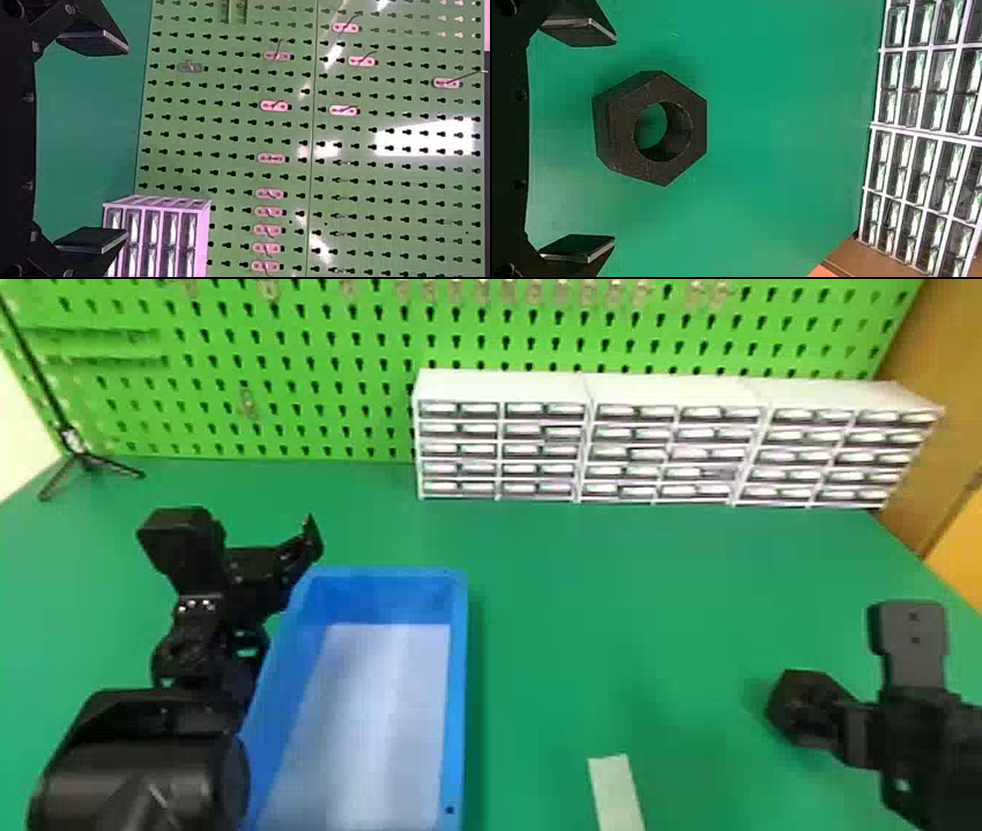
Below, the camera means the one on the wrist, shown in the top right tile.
Width-wise, the black hexagonal nut at (616,135) comes in at 9 cm.
Relative to the camera, the black hexagonal nut at (616,135) sits at a depth of 18 cm.
